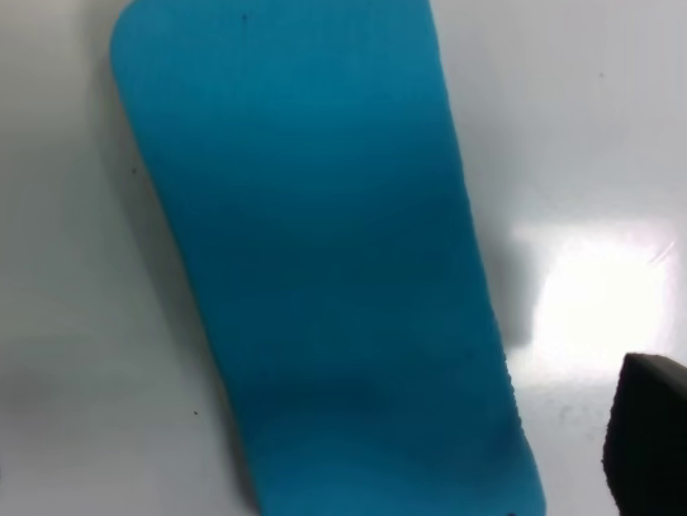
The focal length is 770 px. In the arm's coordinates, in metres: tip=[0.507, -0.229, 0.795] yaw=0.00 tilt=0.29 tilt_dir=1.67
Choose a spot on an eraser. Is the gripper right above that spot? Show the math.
Eraser: at (320, 256)
Spot straight below the gripper: (296, 383)
Offset right in the image ≈ 0.005 m
Offset up in the image ≈ 0.025 m
Image right, in the arm's axes = (cos(yaw), sin(yaw)) = (cos(0.00), sin(0.00)) = (1.000, 0.000)
Image up, in the arm's axes = (-sin(yaw), cos(yaw)) = (0.000, 1.000)
Move = offset right * image right + offset up * image up = 0.005 * (1.000, 0.000) + 0.025 * (0.000, 1.000) = (0.005, 0.025) m
Goal = tip + move = (0.507, -0.229) + (0.005, 0.025) = (0.512, -0.204) m
Distance to move = sqrt(0.005^2 + 0.025^2) = 0.025 m
Lined up (within 0.02 m)? 0.025 >= 0.02, so no
